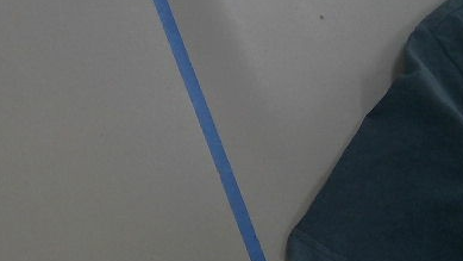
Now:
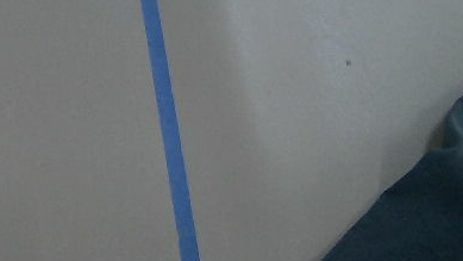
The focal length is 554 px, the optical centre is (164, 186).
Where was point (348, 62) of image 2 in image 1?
[321, 16]
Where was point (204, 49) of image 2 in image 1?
[208, 22]
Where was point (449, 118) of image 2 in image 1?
[406, 50]
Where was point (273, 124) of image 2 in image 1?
[273, 75]
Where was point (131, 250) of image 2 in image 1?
[186, 190]
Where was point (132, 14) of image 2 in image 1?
[146, 2]
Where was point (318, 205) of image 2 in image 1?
[319, 133]
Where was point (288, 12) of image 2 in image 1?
out of view
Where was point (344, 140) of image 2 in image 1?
[329, 79]
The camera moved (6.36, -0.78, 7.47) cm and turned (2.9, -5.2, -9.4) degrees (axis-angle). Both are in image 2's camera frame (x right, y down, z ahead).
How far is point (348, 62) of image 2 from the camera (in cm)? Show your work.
Match in image 1: (321, 16)
Lens distortion: small
Corrected for the turn = (321, 16) rotated by (-2.9, 5.2, 9.4) degrees = (398, 74)
Disparity in x = 398 - 348 = 50 px
Pixels from centre = 398 - 164 = 234 px
Depth = (focal length * move right - pixels from centre * move ahead) / disparity = (554 * 6.36 - 234 * 7.47) / 50 = (3523.44 - 1747.98) / 50 = 1775.46 / 50 = 35.5 cm
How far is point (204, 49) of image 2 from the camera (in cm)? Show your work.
Match in image 1: (208, 22)
Lens distortion: small
Corrected for the turn = (208, 22) rotated by (-2.9, 5.2, 9.4) degrees = (282, 63)
Disparity in x = 282 - 204 = 78 px
Pixels from centre = 282 - 164 = 118 px
Depth = (focal length * move right - pixels from centre * move ahead) / disparity = (554 * 6.36 - 118 * 7.47) / 78 = (3523.44 - 881.46) / 78 = 2641.98 / 78 = 33.9 cm
